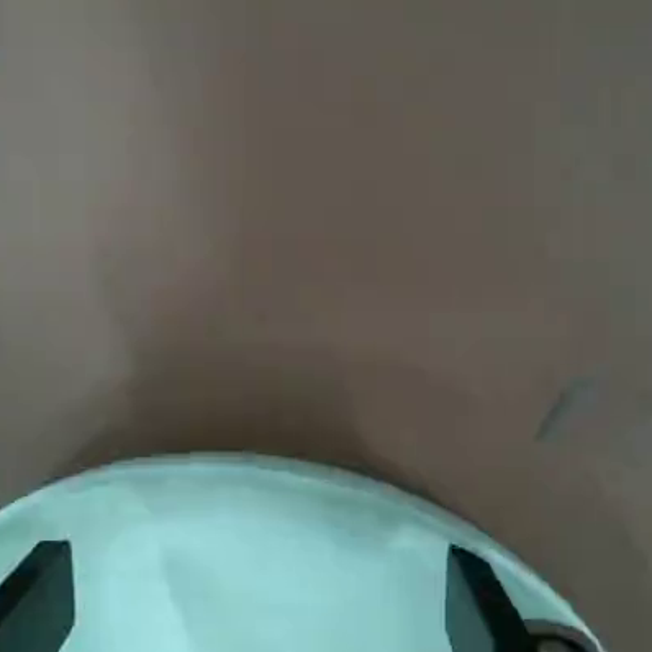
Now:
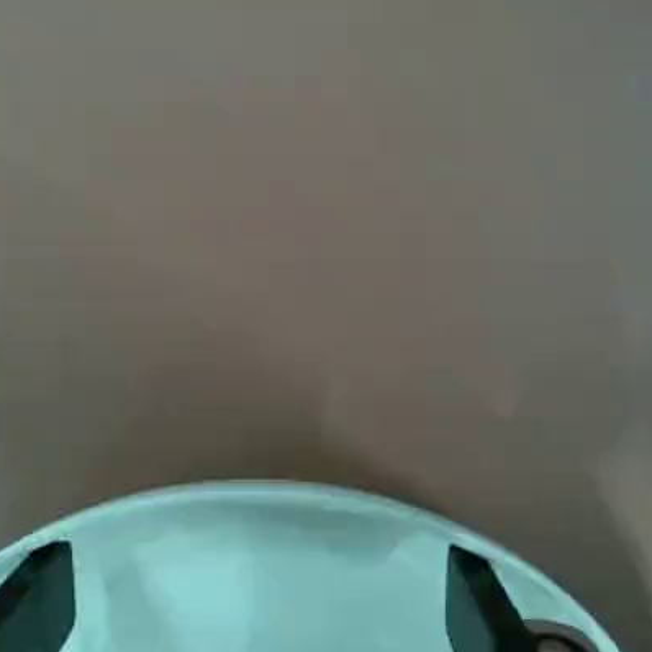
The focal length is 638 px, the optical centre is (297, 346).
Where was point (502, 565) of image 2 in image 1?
moved
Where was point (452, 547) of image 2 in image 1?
on the gripper
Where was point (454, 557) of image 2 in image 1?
on the gripper
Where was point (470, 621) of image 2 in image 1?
on the gripper
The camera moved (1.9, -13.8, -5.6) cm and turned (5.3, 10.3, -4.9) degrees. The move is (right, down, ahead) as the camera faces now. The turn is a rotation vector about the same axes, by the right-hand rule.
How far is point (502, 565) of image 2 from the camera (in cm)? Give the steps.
In image 1: it moved, so can't triangulate
Depth ≈ 12.8 cm
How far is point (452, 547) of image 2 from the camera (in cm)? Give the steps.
In image 1: it moves with the camera, so can't triangulate
Depth ≈ 13.3 cm
